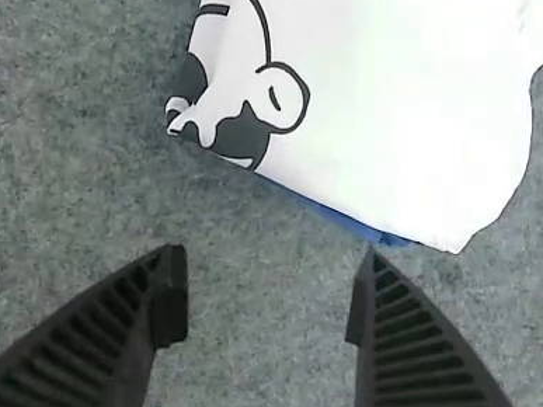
Prompt: For this image, is the folded white shirt at [400, 38] less than 10 cm away from the camera? Reply YES or NO.
Response: NO.

Prompt: For this image, is point [470, 333] less than 50 cm away from the camera? Reply YES or NO.
Response: YES.

Prompt: For this image, is point [466, 72] less than 40 cm away from the camera? Reply YES or NO.
Response: YES.

Prompt: For this image, is point [256, 142] less than 12 cm away from the camera? Reply YES or NO.
Response: NO.

Prompt: For this image, is point [351, 390] less than 40 cm away from the camera? Reply YES or NO.
Response: YES.

Prompt: For this image, is point [525, 216] less than 20 cm away from the camera? Reply YES or NO.
Response: NO.

Prompt: is the camera less than 5.8 cm away from point [77, 323]
Reply YES or NO.
Response: NO.

Prompt: Next, the distance between point [330, 201] and the folded white shirt at [400, 38]. In cm, please.
Response: 7.1

